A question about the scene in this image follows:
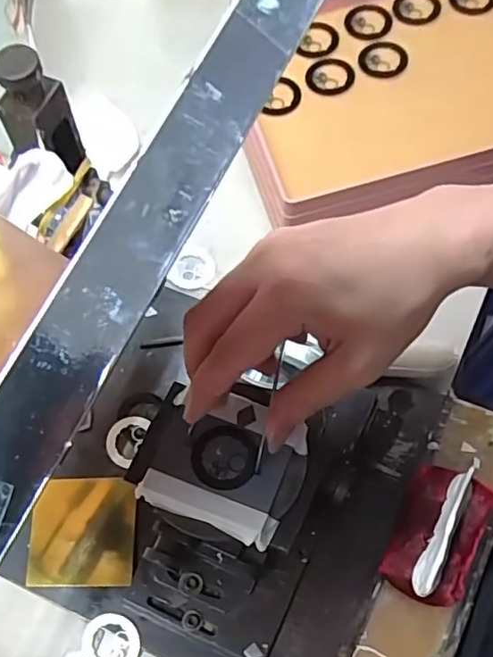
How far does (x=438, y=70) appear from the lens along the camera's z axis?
0.508m

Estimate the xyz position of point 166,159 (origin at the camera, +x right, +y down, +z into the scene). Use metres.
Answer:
(-0.018, -0.035, 0.139)

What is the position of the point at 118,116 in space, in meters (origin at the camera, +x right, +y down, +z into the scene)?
(-0.115, -0.177, 0.558)

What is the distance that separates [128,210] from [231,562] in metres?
0.255

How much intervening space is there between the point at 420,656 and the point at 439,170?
33.3 centimetres

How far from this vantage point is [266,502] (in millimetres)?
298

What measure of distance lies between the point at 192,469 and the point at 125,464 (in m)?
0.099

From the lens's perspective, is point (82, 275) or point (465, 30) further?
point (465, 30)

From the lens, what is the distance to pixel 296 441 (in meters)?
0.318

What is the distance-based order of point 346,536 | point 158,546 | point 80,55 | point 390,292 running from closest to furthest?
1. point 390,292
2. point 158,546
3. point 346,536
4. point 80,55

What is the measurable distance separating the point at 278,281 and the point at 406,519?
18.2 centimetres

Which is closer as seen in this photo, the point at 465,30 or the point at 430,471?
the point at 430,471

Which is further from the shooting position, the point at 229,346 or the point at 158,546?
the point at 158,546

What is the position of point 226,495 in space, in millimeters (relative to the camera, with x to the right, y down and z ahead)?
(-11, 93, 298)

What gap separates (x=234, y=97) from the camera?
5.98 inches

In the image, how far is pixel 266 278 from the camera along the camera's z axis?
10.34 inches

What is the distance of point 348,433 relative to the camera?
0.393 m

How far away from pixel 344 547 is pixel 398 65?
1.219 ft

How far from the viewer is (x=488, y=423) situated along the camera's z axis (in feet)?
1.303

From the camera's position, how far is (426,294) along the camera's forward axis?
27.3cm

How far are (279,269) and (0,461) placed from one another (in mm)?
176

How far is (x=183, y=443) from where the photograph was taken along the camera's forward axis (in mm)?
313

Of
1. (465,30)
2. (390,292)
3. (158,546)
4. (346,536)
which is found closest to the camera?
(390,292)
